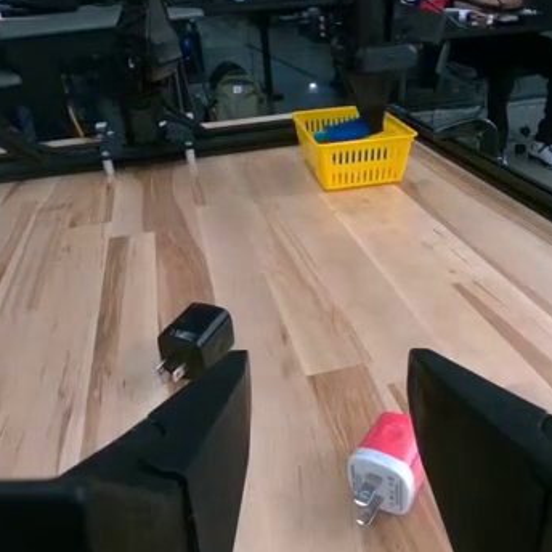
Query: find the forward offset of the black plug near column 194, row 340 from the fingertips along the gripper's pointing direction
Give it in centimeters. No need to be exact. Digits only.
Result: 18
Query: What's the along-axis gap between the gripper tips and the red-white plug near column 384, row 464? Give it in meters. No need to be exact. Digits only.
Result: 0.08
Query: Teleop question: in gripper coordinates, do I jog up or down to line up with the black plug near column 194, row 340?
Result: down
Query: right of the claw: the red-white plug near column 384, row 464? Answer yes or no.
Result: yes
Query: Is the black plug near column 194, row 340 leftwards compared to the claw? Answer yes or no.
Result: yes
